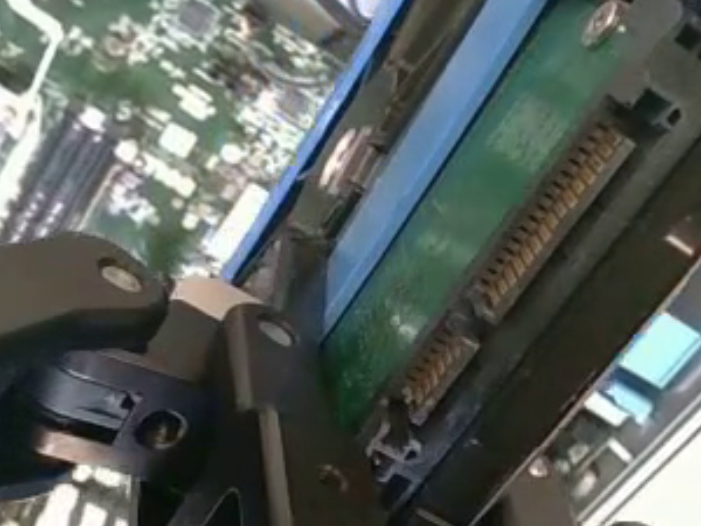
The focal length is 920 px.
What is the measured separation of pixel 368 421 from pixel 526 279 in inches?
0.98

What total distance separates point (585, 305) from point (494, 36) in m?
0.043

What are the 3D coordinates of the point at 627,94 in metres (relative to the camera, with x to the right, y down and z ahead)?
(0.027, -0.016, 0.092)

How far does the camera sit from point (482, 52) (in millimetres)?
123

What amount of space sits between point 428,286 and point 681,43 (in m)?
0.038

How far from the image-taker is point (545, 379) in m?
0.098

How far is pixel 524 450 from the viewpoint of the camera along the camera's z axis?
0.332 ft

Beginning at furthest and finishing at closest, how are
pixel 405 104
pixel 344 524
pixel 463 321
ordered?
pixel 405 104 > pixel 463 321 > pixel 344 524

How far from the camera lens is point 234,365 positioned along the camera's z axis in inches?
3.99

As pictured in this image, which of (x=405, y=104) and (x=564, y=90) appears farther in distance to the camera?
(x=405, y=104)

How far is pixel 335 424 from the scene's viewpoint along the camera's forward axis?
0.323 feet

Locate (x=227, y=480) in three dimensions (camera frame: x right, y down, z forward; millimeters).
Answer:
(-12, 22, 92)

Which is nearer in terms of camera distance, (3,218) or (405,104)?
(405,104)

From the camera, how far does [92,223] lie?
467mm

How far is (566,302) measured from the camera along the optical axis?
0.313ft

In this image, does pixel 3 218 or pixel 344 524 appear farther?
pixel 3 218

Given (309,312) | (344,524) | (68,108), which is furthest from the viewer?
(68,108)

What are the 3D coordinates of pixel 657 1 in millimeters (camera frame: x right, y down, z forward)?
(30, -25, 94)

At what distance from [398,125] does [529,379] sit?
0.063m

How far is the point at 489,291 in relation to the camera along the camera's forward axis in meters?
0.101

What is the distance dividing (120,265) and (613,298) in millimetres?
55

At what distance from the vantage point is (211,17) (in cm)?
43.4

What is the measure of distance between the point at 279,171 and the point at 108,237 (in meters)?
0.094
